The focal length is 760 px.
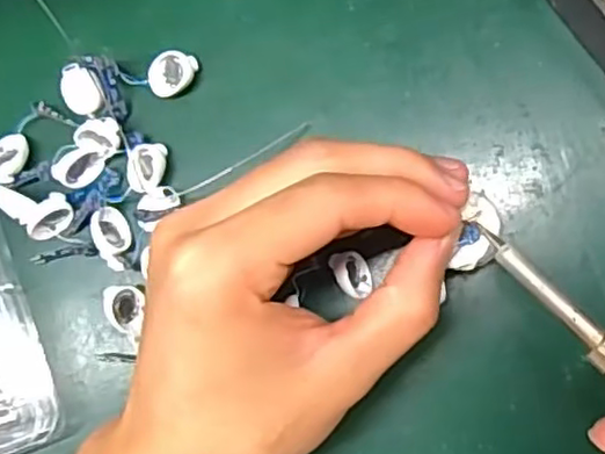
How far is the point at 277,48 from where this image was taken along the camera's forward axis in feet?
0.976

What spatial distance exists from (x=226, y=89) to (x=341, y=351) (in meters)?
0.124

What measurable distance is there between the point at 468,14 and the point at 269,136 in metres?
0.089

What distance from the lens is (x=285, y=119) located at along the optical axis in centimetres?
29.3

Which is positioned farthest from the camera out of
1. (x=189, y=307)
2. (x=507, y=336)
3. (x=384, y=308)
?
(x=507, y=336)

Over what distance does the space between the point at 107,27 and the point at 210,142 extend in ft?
0.206

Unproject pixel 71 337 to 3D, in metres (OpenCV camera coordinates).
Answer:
(-0.090, 0.043, 0.306)

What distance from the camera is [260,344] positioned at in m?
0.217

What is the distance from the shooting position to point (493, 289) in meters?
0.275

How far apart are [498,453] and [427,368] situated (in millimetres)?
40

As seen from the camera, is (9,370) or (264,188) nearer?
(264,188)

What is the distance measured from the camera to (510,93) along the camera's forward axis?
27.7 cm

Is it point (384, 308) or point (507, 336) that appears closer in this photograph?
point (384, 308)

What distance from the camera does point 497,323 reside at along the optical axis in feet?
0.900

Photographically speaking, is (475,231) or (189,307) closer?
(189,307)

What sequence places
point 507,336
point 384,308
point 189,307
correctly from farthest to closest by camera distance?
point 507,336 → point 384,308 → point 189,307

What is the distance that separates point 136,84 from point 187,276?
12.3 centimetres

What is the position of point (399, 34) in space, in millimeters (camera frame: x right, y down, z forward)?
(37, -74, 287)

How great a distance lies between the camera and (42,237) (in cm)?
30.1

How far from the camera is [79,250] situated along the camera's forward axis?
304mm

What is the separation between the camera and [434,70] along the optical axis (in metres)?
0.283

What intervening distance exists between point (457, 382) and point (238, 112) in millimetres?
133

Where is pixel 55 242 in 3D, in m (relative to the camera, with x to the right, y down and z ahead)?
(-0.095, 0.006, 0.303)
